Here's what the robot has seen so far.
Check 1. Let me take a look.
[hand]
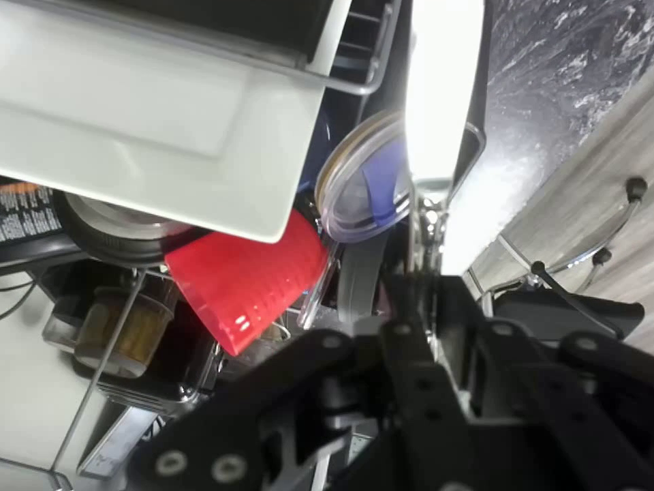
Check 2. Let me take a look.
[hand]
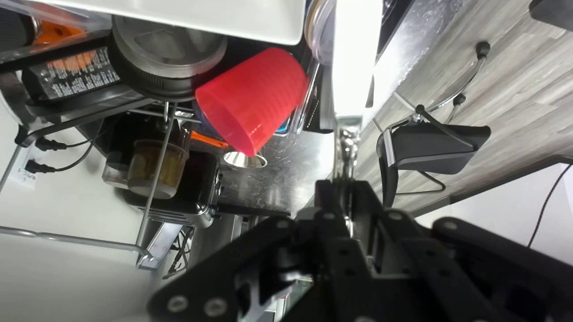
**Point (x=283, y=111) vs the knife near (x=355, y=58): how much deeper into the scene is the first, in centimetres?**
15.7

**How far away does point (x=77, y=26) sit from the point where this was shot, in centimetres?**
34.8

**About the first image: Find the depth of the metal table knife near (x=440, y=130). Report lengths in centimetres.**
14.6

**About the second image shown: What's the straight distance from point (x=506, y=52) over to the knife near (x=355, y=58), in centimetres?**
185.8

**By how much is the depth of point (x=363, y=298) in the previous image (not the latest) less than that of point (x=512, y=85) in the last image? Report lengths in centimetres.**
150.6

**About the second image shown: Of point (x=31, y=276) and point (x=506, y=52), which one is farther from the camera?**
point (x=506, y=52)

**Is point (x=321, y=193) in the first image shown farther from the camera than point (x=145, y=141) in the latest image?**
No.

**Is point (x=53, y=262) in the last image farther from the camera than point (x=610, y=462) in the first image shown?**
Yes.

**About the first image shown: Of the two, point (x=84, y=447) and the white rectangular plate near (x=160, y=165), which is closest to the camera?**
white rectangular plate near (x=160, y=165)

